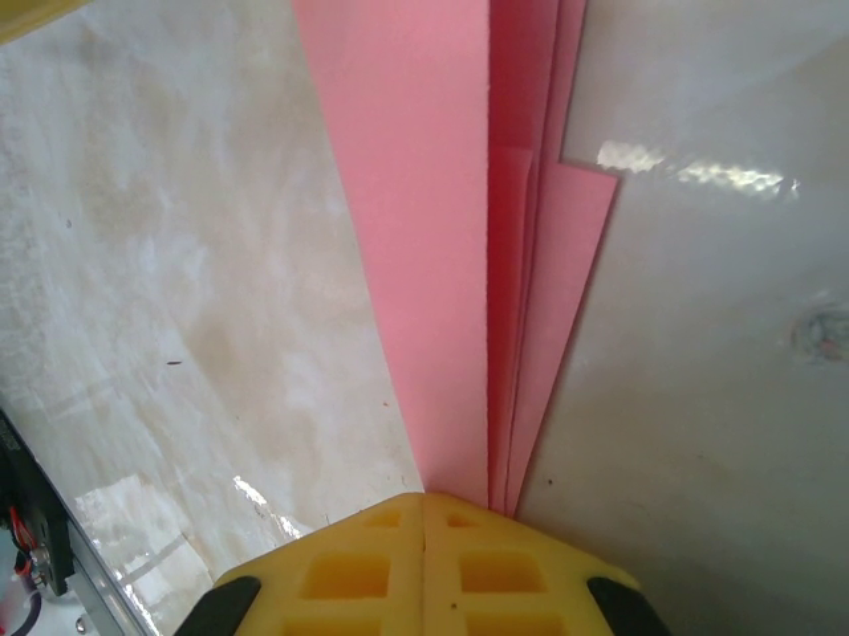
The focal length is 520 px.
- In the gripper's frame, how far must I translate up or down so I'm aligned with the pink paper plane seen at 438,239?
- Up 5.0 cm.
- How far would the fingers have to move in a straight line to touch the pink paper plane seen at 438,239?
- Approximately 5.0 cm.
